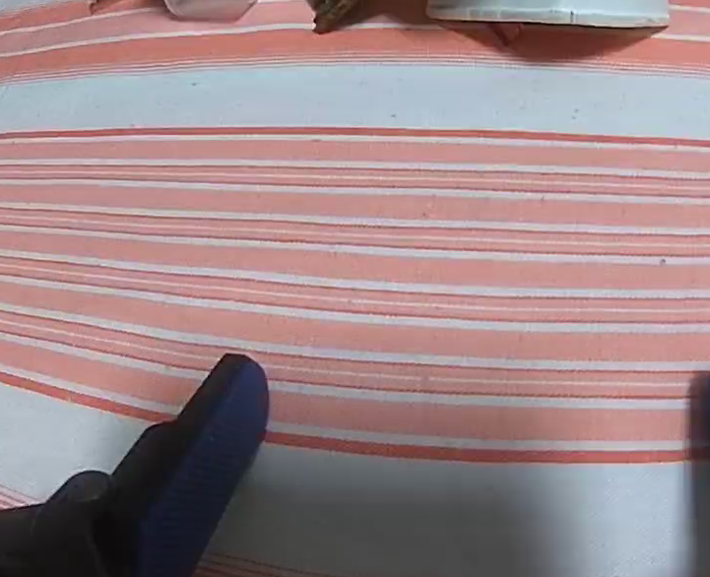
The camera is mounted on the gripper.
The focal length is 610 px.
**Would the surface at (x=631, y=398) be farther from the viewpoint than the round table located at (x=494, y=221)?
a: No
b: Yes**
a: No

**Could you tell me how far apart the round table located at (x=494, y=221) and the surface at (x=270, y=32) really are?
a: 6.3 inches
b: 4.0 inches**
b: 4.0 inches

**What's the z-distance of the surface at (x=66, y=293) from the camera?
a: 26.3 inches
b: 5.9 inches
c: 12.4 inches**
b: 5.9 inches

